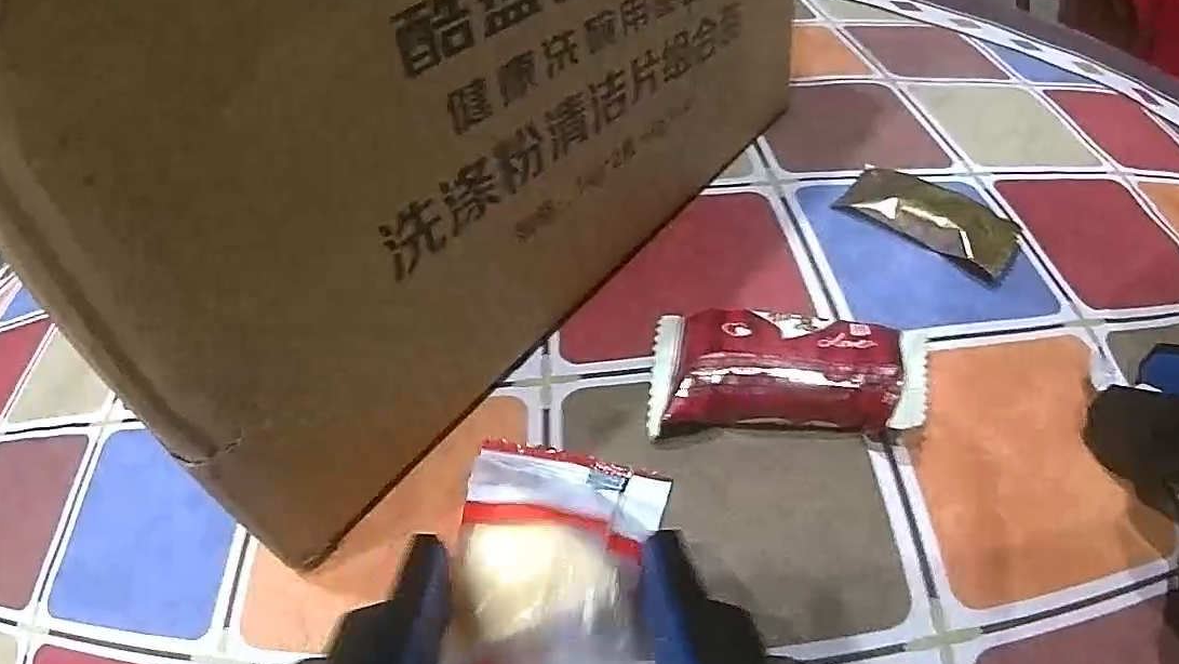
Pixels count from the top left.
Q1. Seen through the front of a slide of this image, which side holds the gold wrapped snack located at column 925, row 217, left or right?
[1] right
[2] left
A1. 1

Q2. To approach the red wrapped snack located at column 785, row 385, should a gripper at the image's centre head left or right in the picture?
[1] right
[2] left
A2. 1

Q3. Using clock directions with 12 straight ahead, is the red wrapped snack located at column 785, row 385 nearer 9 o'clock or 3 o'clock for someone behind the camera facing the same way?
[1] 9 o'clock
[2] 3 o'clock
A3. 2

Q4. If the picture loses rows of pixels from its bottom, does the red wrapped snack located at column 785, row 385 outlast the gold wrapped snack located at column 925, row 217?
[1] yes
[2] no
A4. 2

